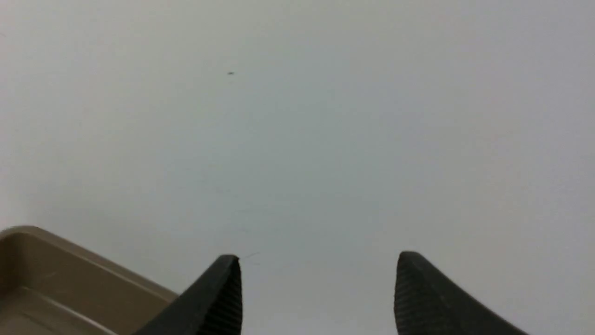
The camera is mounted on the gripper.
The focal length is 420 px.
- Check whether the distance from the camera to the spot at [59, 221] is below 1 meter.
= yes
- How much more distant than the spot at [162, 172] is the spot at [124, 320]? (in m) Number only.
= 0.120
- Can you measure the spot at [145, 317] to the spot at [124, 320]? (in m) Number only.
= 0.040
- camera to the spot at [150, 173] distance pls
(in m) Number only.
= 0.463
